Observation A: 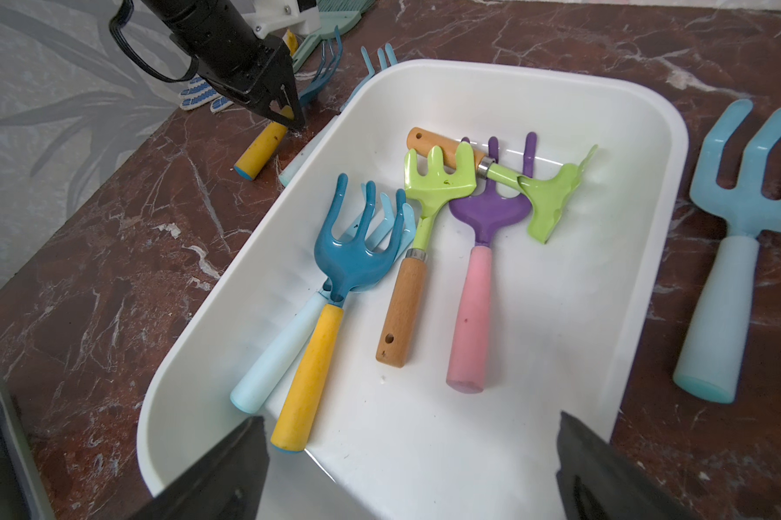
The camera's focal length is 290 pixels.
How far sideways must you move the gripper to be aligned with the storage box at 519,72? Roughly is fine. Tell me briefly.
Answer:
That's 3 inches to the right.
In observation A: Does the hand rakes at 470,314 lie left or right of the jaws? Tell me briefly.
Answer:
From what I can see, right.
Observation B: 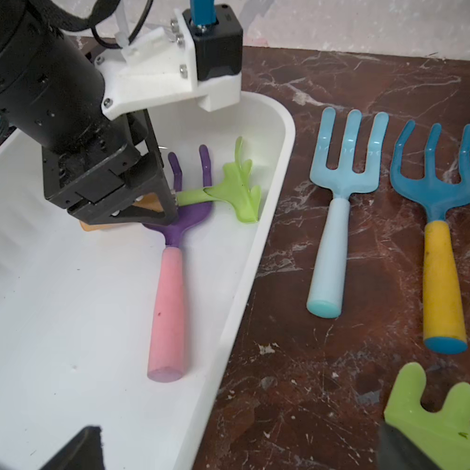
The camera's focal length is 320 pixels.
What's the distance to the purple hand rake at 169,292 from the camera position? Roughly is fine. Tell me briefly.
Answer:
10 inches, roughly.
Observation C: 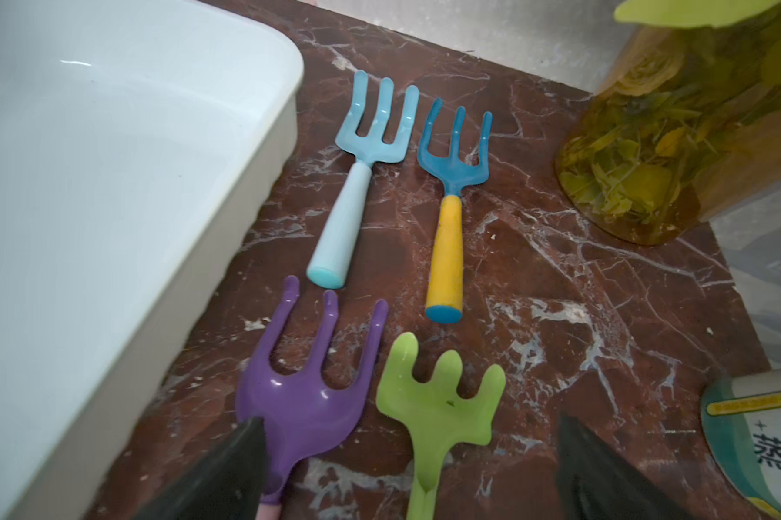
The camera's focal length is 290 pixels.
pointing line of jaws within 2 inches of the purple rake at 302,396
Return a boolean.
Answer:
false
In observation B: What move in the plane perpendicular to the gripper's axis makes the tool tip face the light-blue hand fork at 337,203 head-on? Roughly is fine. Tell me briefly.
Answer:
Approximately 3 inches to the right and 0 inches up.
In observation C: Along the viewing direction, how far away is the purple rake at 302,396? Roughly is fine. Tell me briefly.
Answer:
Roughly 7 inches.
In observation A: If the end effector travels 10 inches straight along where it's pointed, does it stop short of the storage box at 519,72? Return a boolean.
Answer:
false
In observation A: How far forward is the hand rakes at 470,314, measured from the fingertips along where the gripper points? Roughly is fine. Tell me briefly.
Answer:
Close to 4 inches.
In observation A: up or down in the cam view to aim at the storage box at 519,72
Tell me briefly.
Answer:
Needs to go up.
